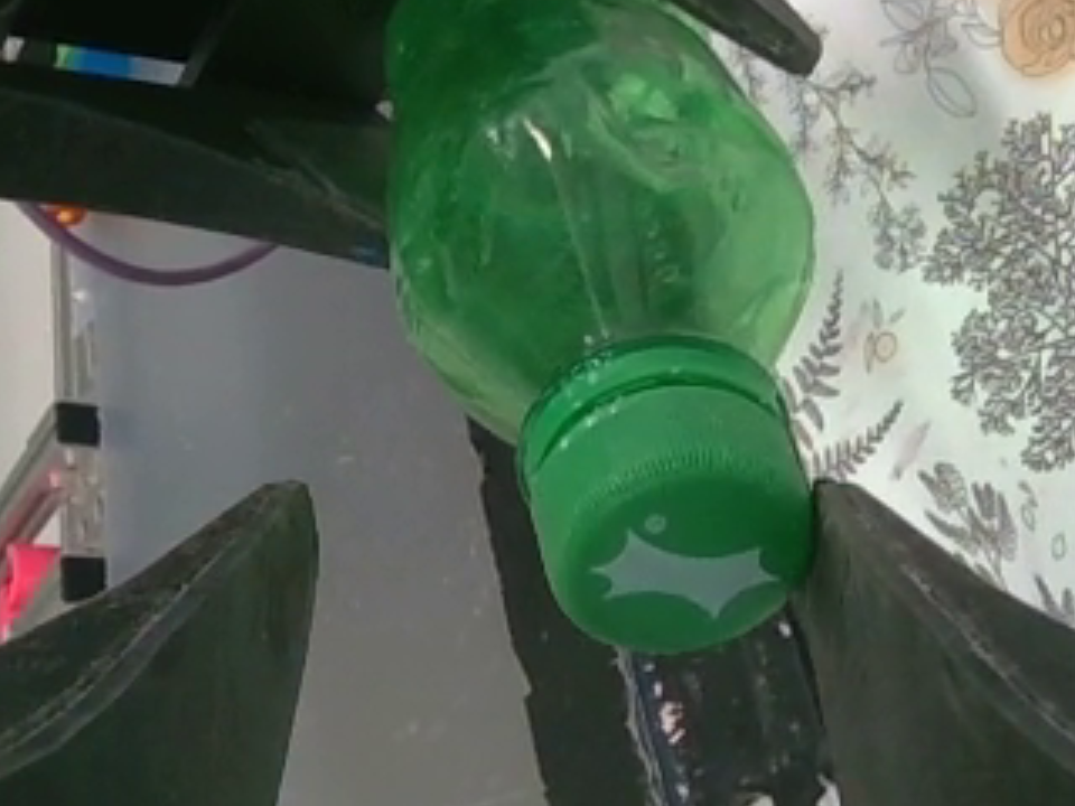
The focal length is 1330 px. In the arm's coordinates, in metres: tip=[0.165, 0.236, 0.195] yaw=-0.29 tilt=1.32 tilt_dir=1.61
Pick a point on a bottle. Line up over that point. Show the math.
Bottle: at (606, 253)
Spot straight below the gripper: (560, 506)
Error right in the image ≈ -0.001 m
Error up in the image ≈ 0.033 m
Image right, in the arm's axes = (cos(yaw), sin(yaw)) = (cos(-0.29), sin(-0.29)) = (0.958, -0.286)
Image up, in the arm's axes = (-sin(yaw), cos(yaw)) = (0.286, 0.958)
Move = error right × image right + error up × image up = -0.001 × (0.958, -0.286) + 0.033 × (0.286, 0.958) = (0.008, 0.032) m
New position = tip + move = (0.165, 0.236) + (0.008, 0.032) = (0.173, 0.268) m
Distance to move = √(0.008² + 0.032²) = 0.033 m
Lined up already (within 0.02 m)? 0.033 ≥ 0.02, so no
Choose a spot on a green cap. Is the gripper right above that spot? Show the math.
Green cap: at (656, 455)
Spot straight below the gripper: (560, 506)
Error right in the image ≈ 0.017 m
Error up in the image ≈ 0.004 m
Image right, in the arm's axes = (cos(yaw), sin(yaw)) = (cos(-0.29), sin(-0.29)) = (0.958, -0.286)
Image up, in the arm's axes = (-sin(yaw), cos(yaw)) = (0.286, 0.958)
Move = error right × image right + error up × image up = 0.017 × (0.958, -0.286) + 0.004 × (0.286, 0.958) = (0.017, -0.001) m
New position = tip + move = (0.165, 0.236) + (0.017, -0.001) = (0.182, 0.235) m
Distance to move = √(0.017² + (-0.001)²) = 0.017 m
Lined up (within 0.02 m)? 0.017 < 0.02, so yes
